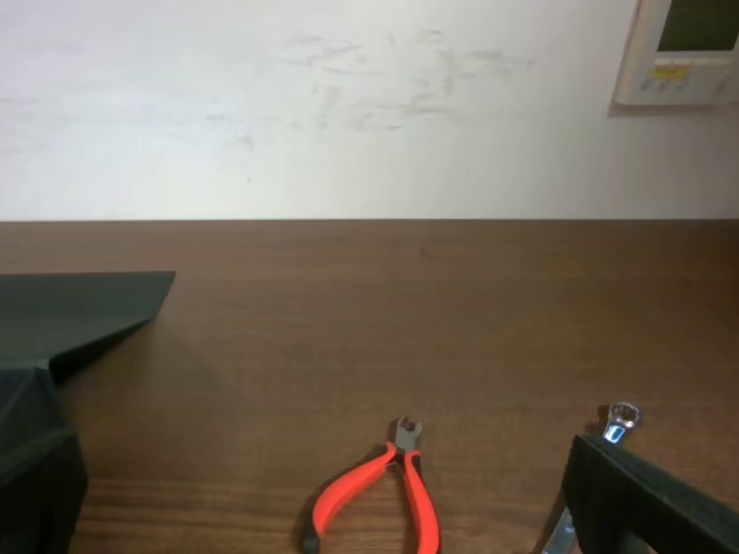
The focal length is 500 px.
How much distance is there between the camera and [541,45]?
1.797 feet

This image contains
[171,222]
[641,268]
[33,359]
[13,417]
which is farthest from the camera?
[171,222]

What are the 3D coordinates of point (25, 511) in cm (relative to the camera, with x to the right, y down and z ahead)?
(-5.4, 3.7, 7.3)

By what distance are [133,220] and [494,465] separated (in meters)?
0.510

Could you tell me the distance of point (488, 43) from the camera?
1.783 ft

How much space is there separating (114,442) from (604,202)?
602mm

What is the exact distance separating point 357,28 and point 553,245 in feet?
1.056

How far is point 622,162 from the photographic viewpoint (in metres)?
0.622

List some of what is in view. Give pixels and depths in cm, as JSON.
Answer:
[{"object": "red pliers", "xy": [421, 500], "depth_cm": 27.4}, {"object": "wall panel", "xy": [713, 45], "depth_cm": 53.2}]

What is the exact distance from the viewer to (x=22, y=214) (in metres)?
0.584

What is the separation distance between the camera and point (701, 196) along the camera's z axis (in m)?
0.651

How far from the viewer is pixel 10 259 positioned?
0.510 metres

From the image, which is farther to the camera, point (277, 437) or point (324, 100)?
point (324, 100)

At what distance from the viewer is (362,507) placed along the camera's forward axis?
28.1 centimetres

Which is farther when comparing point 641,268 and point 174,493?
point 641,268

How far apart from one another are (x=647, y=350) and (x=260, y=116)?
0.444 m

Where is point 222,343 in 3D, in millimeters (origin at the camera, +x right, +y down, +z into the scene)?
(-121, 55, 402)

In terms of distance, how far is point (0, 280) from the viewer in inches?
18.40
